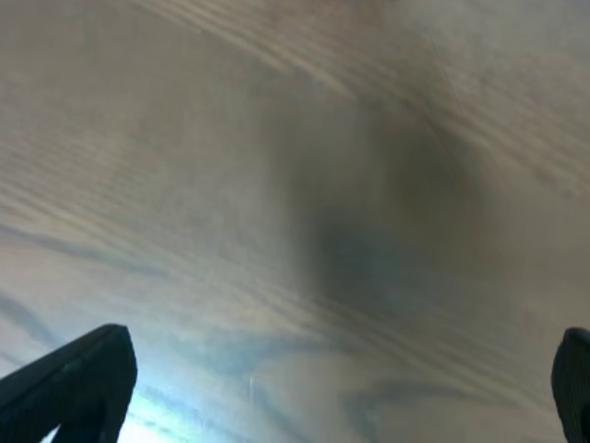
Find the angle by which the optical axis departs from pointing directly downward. 14 deg
